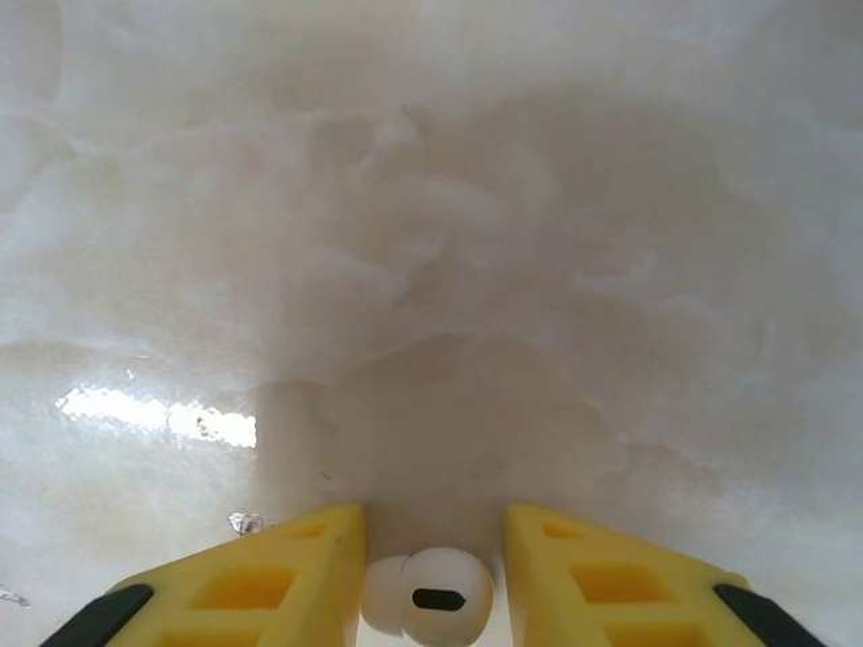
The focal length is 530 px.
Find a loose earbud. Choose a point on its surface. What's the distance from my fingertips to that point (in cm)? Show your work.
Where the fingertips would meet: pixel (435, 529), depth ≈ 9.3 cm
Loose earbud: pixel (432, 593), depth ≈ 8.7 cm
Ahead = object depth - fingertip depth = 8.7 - 9.3 = -0.6 cm
Right of the fingertips ≈ -0.1 cm
Down from the fingertips ≈ 0.8 cm
Straight-line distance = sqrt(ahead^2 + right^2 + down^2) = sqrt((-0.6)^2 + (-0.1)^2 + 0.8^2) = 1.0 cm
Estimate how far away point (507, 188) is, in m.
0.08
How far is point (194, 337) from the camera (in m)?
0.08
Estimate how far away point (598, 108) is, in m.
0.07
